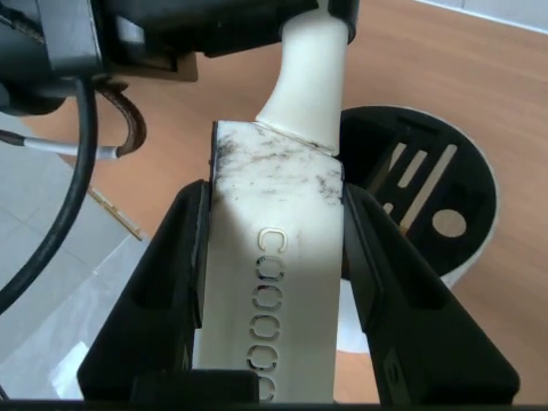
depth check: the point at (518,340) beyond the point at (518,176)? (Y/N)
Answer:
N.
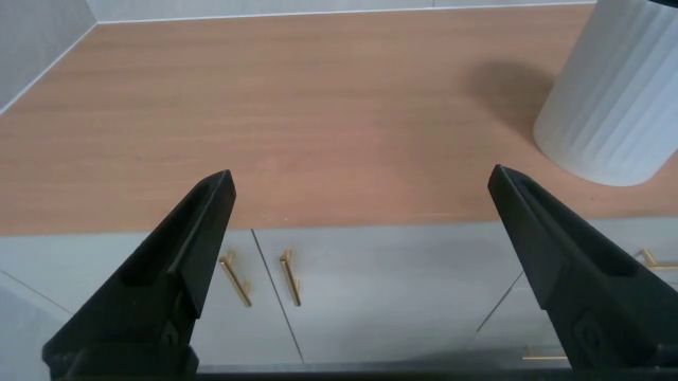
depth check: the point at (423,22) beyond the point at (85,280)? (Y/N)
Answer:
Y.
